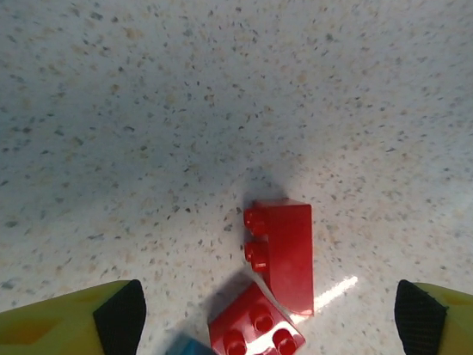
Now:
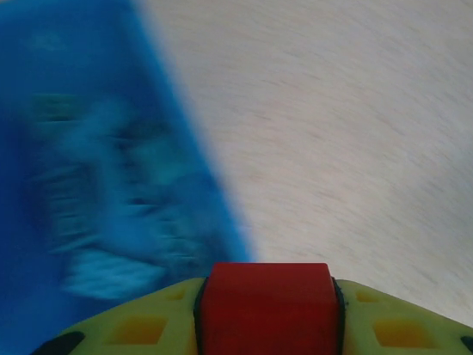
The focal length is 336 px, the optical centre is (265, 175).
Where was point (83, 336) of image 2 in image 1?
on the gripper
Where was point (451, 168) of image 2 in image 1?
[363, 7]
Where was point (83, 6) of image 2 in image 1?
out of view
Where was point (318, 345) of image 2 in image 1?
moved
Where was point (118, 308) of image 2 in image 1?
on the gripper
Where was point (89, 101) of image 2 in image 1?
out of view
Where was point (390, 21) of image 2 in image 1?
out of view
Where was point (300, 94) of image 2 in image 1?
out of view
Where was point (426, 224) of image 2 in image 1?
[296, 104]
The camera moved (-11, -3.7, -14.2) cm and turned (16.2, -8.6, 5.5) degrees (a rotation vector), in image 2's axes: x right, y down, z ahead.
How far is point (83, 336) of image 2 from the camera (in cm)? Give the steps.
Match in image 1: it moves with the camera, so can't triangulate
Depth ≈ 6.1 cm
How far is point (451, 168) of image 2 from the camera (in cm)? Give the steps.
Match in image 1: (363, 7)
Lens distortion: small
Corrected for the turn = (363, 7) rotated by (-16.2, 8.6, -5.5) degrees = (396, 98)
Disparity in y = 98 - 168 = -70 px
Pixels from centre = 98 - 175 = -77 px
Depth = (focal length × move down - pixels from centre × move ahead) / disparity = (336 × (-3.7) - (-77) × (-14.2)) / (-70) = (-1243.2 - 1093.4) / (-70) = -2336.6 / (-70) = 33.4 cm
